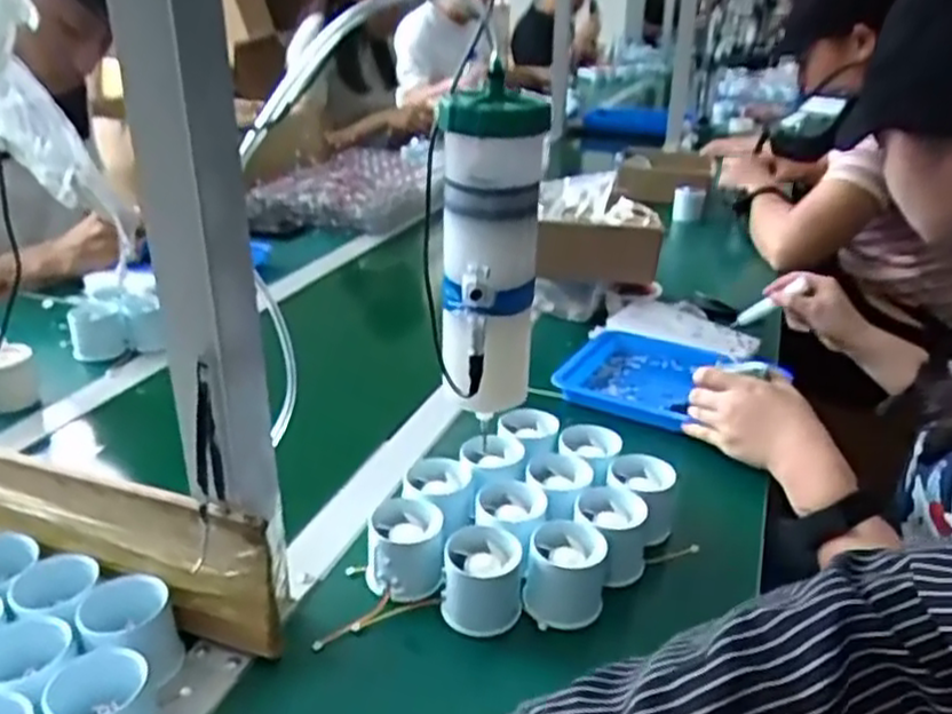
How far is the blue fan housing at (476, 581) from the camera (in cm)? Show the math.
Edges: (481, 525), (481, 638)
Actual size ≈ 7.5 cm
Apparent size = 638 − 525 = 113 px
Focal length ≈ 790 px
Distance = focal length × actual size ÷ apparent size = 790 × 7.5 ÷ 113 = 52.4 cm
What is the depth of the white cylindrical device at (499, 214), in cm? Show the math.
Edges: (494, 57), (492, 415)
Actual size ≈ 20.0 cm
Apparent size = √((494 − 492)² + (415 − 57)²) = 358 px
Distance = focal length × actual size ÷ apparent size = 790 × 20.0 ÷ 358 = 44.1 cm
